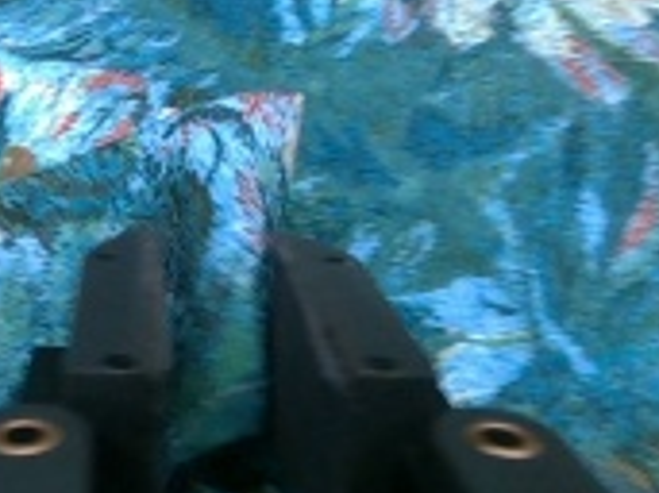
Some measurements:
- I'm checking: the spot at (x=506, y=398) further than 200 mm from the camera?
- No.
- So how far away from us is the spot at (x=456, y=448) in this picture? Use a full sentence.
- The depth of the spot at (x=456, y=448) is 7.3 cm.
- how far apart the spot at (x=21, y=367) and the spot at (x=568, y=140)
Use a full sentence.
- A string stretched from the spot at (x=21, y=367) to the spot at (x=568, y=140) would measure 11.1 cm.
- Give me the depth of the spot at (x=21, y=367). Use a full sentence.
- From the lens, the spot at (x=21, y=367) is about 9.0 cm away.
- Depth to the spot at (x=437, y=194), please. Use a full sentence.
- Measured from the camera, the spot at (x=437, y=194) is 15.9 cm away.
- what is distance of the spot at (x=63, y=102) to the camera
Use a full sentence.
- The spot at (x=63, y=102) is at a depth of 12.9 cm.
